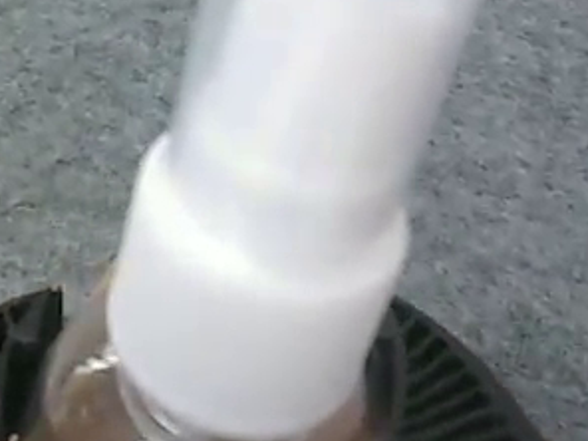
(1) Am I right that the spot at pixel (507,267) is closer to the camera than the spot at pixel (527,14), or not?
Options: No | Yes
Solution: Yes
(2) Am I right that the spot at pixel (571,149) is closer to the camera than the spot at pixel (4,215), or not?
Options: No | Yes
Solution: No
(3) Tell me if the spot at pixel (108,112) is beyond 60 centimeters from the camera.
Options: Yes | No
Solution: No
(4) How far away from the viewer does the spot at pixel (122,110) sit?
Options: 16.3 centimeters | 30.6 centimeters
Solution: 30.6 centimeters
